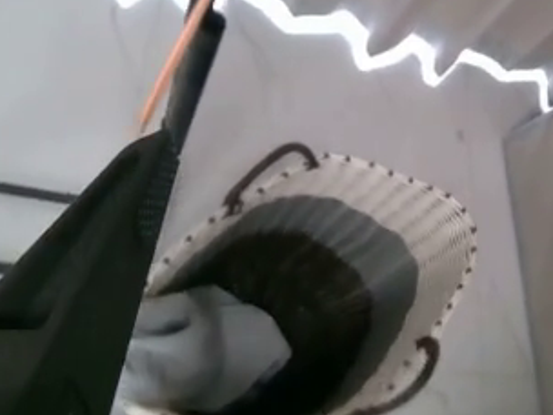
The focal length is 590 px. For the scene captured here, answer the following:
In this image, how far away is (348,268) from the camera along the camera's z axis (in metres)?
1.105

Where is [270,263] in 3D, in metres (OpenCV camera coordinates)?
(-0.008, 0.103, 1.130)

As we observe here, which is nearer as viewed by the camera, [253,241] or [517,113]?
[253,241]

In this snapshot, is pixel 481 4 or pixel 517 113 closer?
pixel 481 4

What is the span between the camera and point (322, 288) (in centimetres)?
114.2

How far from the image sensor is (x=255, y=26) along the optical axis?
4.582 feet

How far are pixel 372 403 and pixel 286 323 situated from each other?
40.0 centimetres

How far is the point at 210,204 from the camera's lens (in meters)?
1.231

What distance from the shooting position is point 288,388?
3.415 ft

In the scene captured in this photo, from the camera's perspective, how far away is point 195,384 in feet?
2.749

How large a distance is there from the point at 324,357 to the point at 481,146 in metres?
0.727

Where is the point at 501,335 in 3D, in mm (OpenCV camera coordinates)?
(516, 296, 1313)

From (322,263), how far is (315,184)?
26.5 cm

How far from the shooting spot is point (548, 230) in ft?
4.350

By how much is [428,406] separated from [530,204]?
0.550 meters

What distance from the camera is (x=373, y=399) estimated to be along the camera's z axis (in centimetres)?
74.9

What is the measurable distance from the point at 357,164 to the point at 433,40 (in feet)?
2.511

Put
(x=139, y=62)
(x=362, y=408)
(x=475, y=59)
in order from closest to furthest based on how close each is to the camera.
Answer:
(x=362, y=408) → (x=139, y=62) → (x=475, y=59)

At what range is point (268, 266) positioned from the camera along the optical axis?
113.2 centimetres

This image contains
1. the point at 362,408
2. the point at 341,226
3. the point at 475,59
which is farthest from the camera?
the point at 475,59

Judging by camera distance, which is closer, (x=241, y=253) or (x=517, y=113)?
(x=241, y=253)

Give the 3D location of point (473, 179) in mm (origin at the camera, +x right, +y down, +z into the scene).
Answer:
(499, -70, 1432)

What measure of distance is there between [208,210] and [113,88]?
0.322 metres
